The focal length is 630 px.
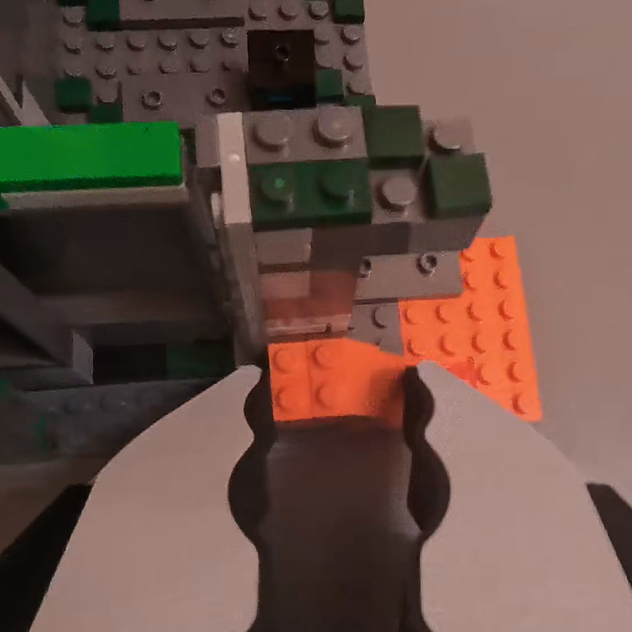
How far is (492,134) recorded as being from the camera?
0.181 m

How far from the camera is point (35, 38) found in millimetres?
147

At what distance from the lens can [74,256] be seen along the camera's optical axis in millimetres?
96

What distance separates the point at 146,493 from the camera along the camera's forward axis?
0.090 meters

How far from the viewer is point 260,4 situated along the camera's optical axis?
0.179 meters

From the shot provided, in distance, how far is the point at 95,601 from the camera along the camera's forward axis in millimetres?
72

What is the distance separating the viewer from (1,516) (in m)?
0.140

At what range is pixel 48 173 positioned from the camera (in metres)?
0.081

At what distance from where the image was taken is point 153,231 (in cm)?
9.2

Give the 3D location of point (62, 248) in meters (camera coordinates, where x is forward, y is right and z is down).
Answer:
(0.094, -0.036, -0.008)
